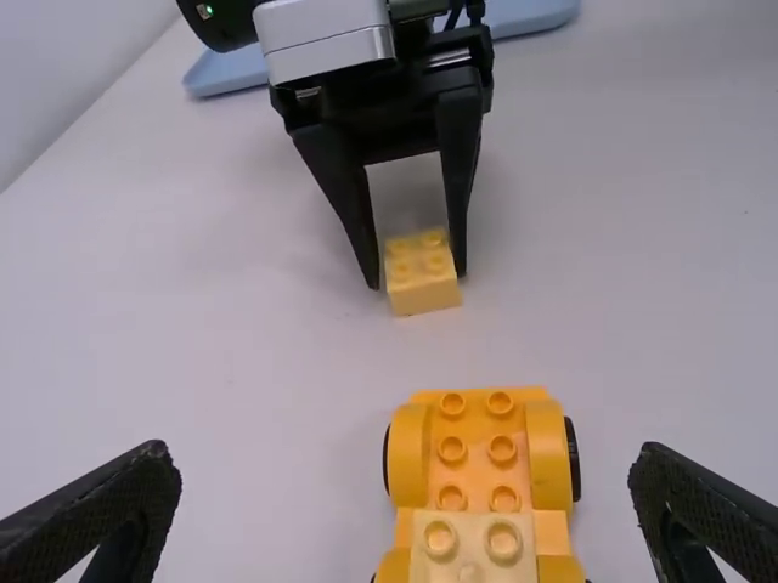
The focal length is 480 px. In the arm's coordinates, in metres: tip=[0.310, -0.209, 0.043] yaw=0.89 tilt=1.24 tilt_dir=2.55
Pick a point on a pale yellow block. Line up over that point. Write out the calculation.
Pale yellow block: at (472, 550)
Spot straight below the gripper: (446, 533)
Gap right in the image ≈ 0.006 m
Gap up in the image ≈ -0.004 m
Image right, in the arm's axes = (cos(yaw), sin(yaw)) = (cos(0.89), sin(0.89)) = (0.629, 0.777)
Image up, in the arm's axes = (-sin(yaw), cos(yaw)) = (-0.777, 0.629)
Move = gap right × image right + gap up × image up = 0.006 × (0.629, 0.777) + (-0.004) × (-0.777, 0.629) = (0.007, 0.002) m
New position = tip + move = (0.310, -0.209) + (0.007, 0.002) = (0.317, -0.207) m
Distance to move = √(0.007² + 0.002²) = 0.007 m
Lined up before moving (within 0.02 m)? 0.007 < 0.02, so yes
